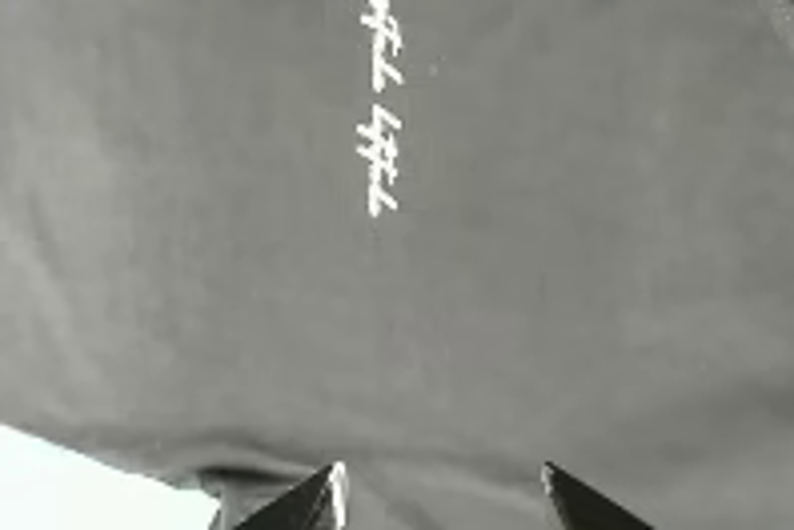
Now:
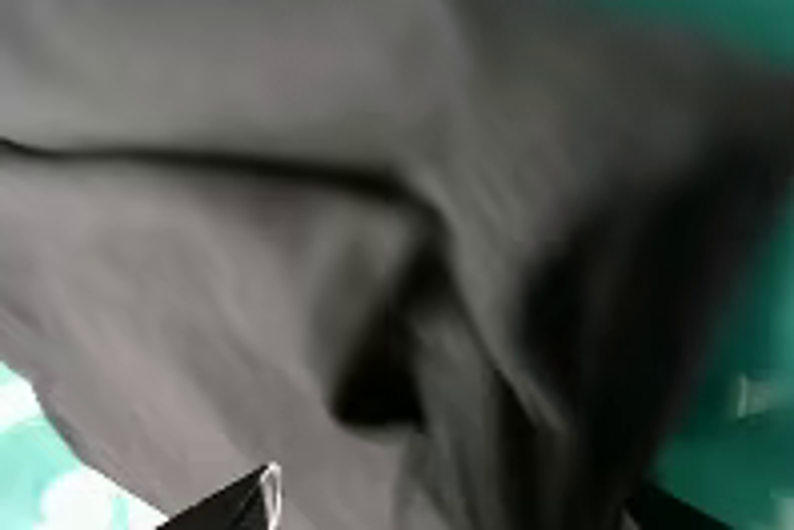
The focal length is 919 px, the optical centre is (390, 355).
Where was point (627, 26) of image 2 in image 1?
out of view
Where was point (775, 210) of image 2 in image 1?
out of view
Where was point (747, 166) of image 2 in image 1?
out of view
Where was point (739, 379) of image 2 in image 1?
out of view
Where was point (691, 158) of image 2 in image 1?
out of view
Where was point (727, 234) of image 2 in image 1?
out of view
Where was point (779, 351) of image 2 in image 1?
out of view
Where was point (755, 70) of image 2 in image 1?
out of view
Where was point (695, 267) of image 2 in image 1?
out of view
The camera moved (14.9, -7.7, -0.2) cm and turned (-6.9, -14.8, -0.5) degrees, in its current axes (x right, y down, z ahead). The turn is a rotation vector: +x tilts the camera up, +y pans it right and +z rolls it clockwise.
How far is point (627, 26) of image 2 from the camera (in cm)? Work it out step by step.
Match in image 1: out of view, so can't triangulate
Depth ≈ 13.2 cm
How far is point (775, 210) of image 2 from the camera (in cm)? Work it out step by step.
Match in image 1: out of view, so can't triangulate
Depth ≈ 13.2 cm
